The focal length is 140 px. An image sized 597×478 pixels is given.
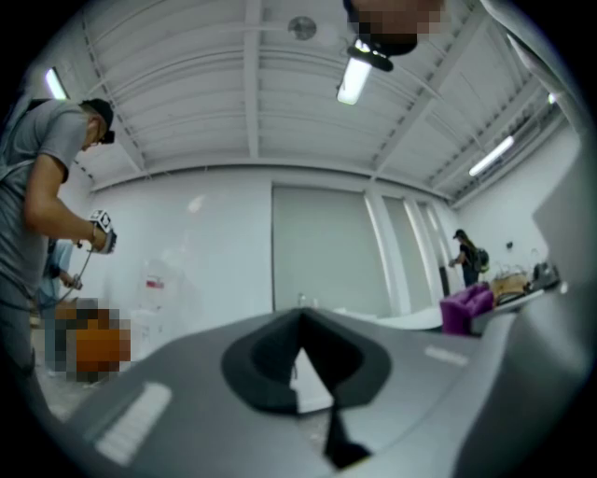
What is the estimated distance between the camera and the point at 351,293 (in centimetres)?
163.5

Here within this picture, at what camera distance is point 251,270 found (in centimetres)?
137.0

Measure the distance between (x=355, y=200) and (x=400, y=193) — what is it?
111.0cm

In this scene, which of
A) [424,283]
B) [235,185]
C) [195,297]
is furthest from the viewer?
[424,283]

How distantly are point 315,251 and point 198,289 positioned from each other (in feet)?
4.542

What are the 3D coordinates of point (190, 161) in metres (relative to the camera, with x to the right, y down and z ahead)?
(-1.511, -1.081, 1.511)

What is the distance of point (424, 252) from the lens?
2.039 metres

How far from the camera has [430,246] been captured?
1.983 meters

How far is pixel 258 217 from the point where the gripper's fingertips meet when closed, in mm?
1593

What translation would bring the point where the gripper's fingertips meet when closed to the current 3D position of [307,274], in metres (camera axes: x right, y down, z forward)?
(0.080, 0.361, 1.517)

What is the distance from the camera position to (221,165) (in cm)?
177.6

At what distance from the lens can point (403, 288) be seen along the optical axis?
63.72 inches

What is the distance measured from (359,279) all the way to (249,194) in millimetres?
1793

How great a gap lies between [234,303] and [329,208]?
1.726 meters

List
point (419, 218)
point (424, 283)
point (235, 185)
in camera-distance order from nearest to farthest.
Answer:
point (235, 185) < point (424, 283) < point (419, 218)

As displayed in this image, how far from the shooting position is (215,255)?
1344 mm

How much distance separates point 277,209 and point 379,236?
1562mm

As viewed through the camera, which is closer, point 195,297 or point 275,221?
point 195,297

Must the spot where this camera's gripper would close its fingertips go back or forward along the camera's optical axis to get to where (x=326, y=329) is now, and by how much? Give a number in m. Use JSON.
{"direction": "back", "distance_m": 0.031}

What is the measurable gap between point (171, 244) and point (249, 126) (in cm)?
158.5

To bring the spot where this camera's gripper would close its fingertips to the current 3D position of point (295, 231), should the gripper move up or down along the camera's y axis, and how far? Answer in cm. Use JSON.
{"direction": "up", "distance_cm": 15.5}

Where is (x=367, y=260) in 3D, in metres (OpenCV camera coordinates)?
(0.953, 0.295, 1.845)

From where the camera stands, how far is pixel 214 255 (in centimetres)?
134.2

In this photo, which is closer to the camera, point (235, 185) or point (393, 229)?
point (235, 185)

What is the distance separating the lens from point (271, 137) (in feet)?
5.188

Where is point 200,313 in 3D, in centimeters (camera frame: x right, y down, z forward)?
(-97.0, 72.4, 110.6)

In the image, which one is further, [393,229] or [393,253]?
[393,229]
